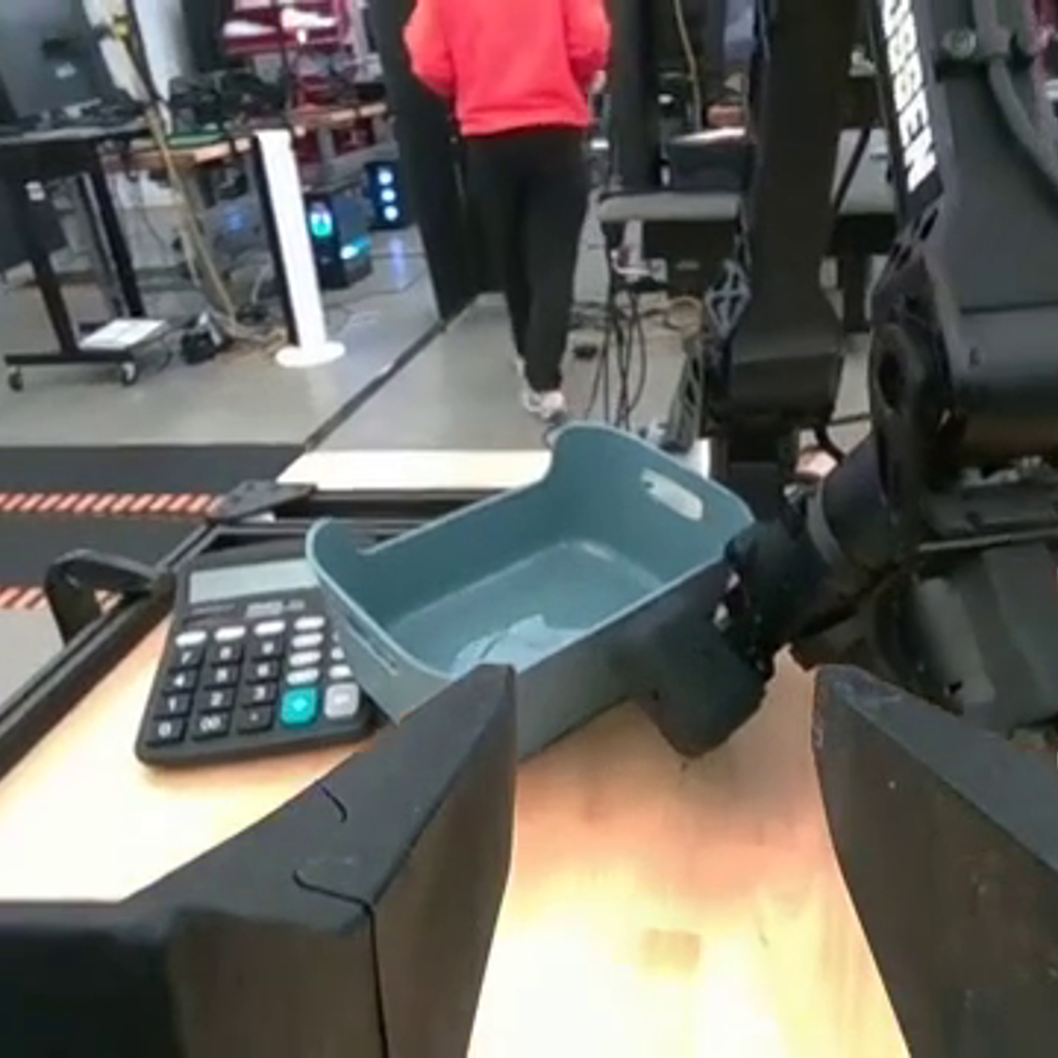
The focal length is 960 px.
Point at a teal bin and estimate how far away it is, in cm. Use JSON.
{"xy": [559, 577], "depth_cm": 55.7}
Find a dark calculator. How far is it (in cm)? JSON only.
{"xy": [257, 695], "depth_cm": 48.2}
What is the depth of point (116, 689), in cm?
52.5
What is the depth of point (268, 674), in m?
0.493
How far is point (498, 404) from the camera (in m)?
3.362
